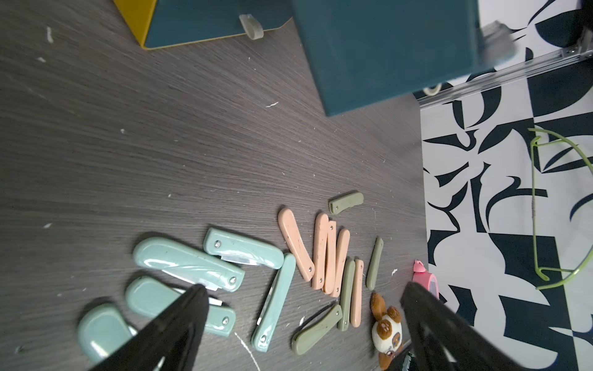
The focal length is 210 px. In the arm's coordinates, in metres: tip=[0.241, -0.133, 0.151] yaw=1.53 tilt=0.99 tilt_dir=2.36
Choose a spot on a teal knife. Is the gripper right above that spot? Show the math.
Teal knife: pixel (159, 253)
Going straight down, the gripper lands at: (197, 262)
Offset right in the picture ~ -0.029 m
Offset up in the picture ~ 0.010 m
Picture right, in the arm's axes = (cos(yaw), sin(yaw)) = (cos(1.53), sin(1.53)) = (0.041, 0.999)
Picture up, in the arm's axes = (-sin(yaw), cos(yaw)) = (-0.999, 0.041)
Move = offset right * picture right + offset up * picture up = -0.029 * (0.041, 0.999) + 0.010 * (-0.999, 0.041) = (-0.011, -0.029) m
New position = tip + move = (0.241, -0.133) + (-0.011, -0.029) = (0.230, -0.162) m
Distance to move = sqrt((-0.011)**2 + (-0.029)**2) = 0.031 m
Lined up (within 0.02 m)? 0.031 >= 0.02, so no
